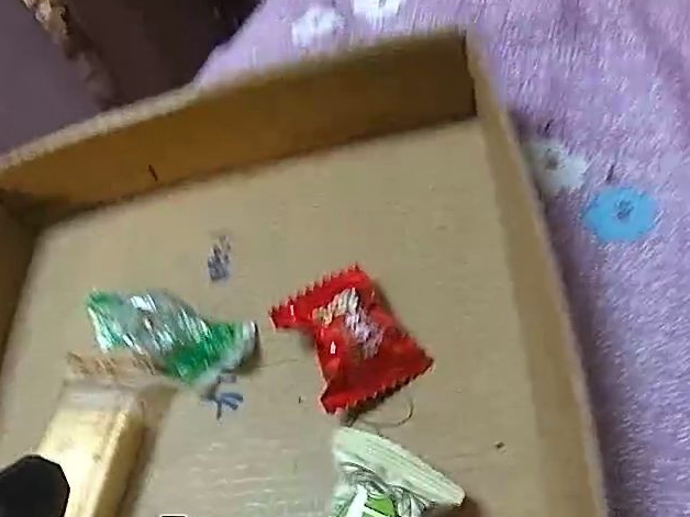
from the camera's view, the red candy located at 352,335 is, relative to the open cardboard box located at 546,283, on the left.
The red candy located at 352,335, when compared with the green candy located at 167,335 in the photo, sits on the right.
